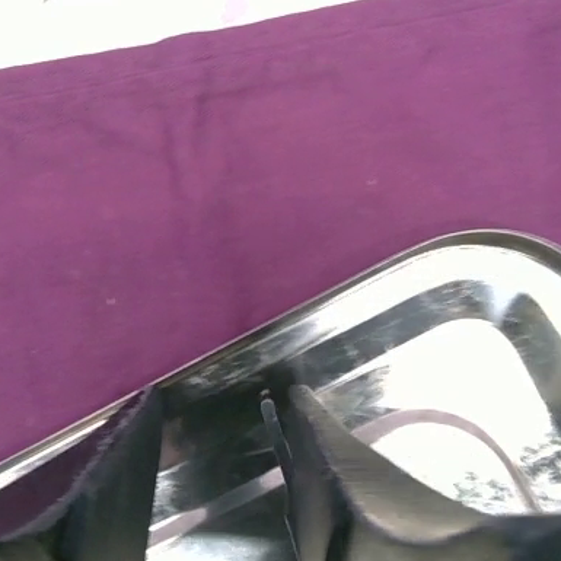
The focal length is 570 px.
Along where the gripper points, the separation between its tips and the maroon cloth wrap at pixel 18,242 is 3.5 cm.
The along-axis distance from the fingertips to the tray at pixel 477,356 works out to 0.5 cm.
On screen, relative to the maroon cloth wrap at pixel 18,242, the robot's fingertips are lower.
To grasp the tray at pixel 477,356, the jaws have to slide right.
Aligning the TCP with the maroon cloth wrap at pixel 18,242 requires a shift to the left.
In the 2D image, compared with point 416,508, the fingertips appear higher.
